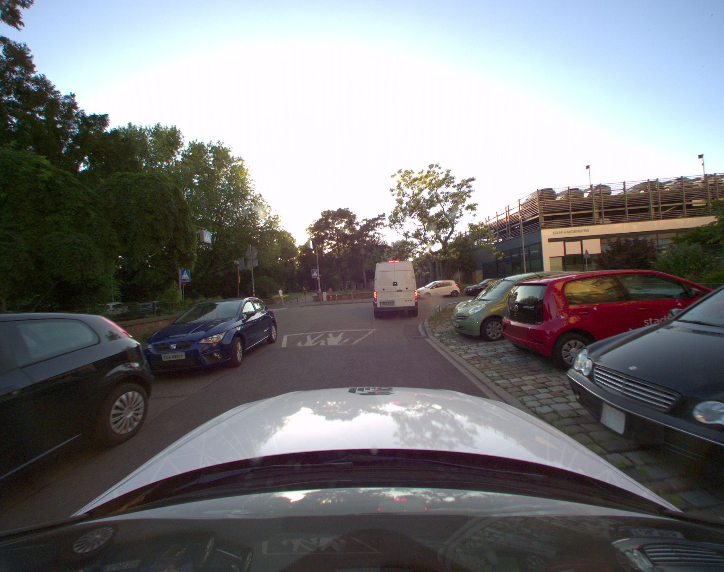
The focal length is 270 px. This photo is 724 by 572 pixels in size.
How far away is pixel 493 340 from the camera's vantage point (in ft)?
21.8

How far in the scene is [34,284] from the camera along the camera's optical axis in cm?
724

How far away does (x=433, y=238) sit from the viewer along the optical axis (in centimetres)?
2571

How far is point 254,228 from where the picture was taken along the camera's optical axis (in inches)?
1128

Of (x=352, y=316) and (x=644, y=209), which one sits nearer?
(x=352, y=316)

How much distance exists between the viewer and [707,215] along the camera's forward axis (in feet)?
29.2

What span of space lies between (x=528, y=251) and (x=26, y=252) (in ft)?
113

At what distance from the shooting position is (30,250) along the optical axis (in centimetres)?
641

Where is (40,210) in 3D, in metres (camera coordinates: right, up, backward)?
(-8.29, 1.85, -6.87)

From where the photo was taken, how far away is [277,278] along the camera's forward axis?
39.7 meters

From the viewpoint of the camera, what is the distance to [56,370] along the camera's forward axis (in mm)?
2289

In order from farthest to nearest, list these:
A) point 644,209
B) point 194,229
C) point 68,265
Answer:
point 644,209 > point 194,229 > point 68,265

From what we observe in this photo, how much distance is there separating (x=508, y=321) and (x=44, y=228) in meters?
11.3

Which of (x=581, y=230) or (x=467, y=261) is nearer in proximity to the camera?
(x=581, y=230)

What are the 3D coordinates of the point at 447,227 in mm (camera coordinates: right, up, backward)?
(8183, 5689, -27519)

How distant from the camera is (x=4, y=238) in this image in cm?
617

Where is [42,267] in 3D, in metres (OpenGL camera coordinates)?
(-8.12, 0.41, -6.77)

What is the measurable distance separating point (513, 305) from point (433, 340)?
9.73 feet

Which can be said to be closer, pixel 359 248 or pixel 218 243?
pixel 218 243

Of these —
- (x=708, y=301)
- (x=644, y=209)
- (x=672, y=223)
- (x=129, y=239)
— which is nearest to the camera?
(x=708, y=301)

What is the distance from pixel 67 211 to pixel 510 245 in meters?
36.0

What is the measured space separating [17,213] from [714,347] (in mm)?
12276

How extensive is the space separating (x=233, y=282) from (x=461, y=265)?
29147 millimetres
